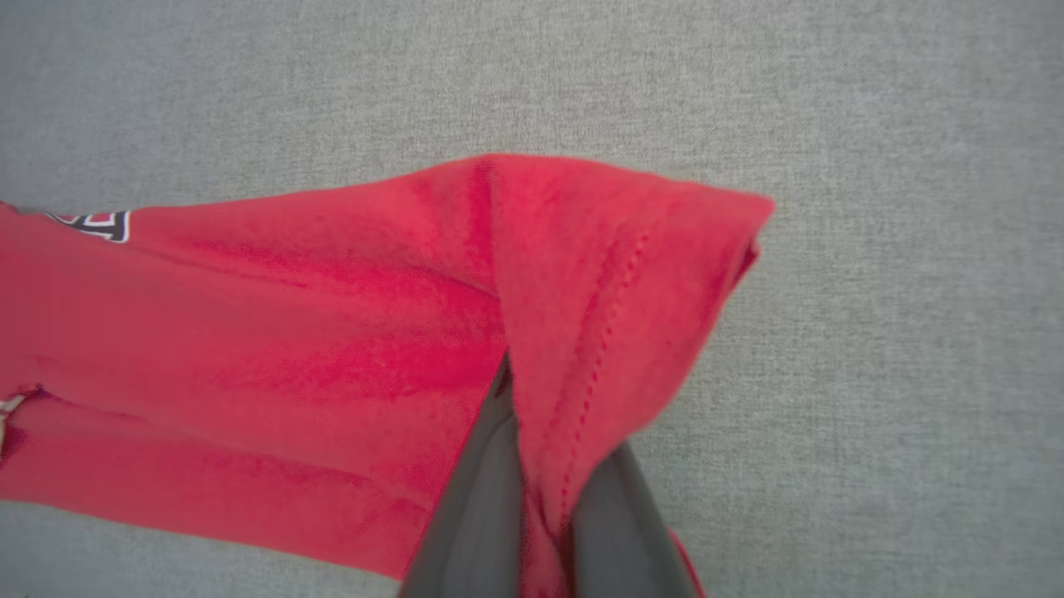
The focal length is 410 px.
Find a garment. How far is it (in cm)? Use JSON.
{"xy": [256, 341], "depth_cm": 15.0}
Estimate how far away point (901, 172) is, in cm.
12.3
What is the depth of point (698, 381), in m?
0.13
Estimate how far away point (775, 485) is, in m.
0.12
